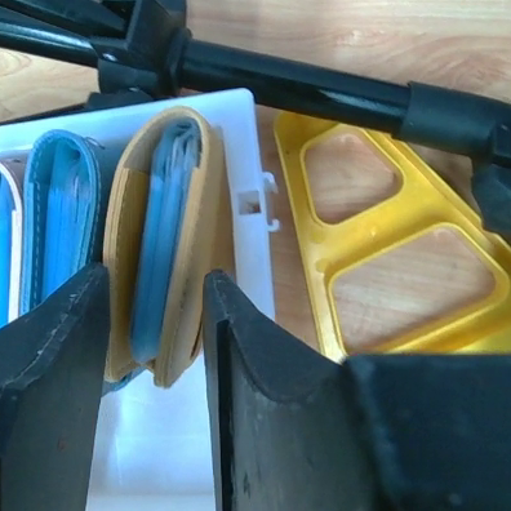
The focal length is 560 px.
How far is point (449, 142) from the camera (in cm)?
19.7
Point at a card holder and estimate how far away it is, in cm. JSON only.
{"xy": [168, 217], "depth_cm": 14.6}
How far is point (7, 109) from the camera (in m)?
0.270
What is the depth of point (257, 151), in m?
0.164
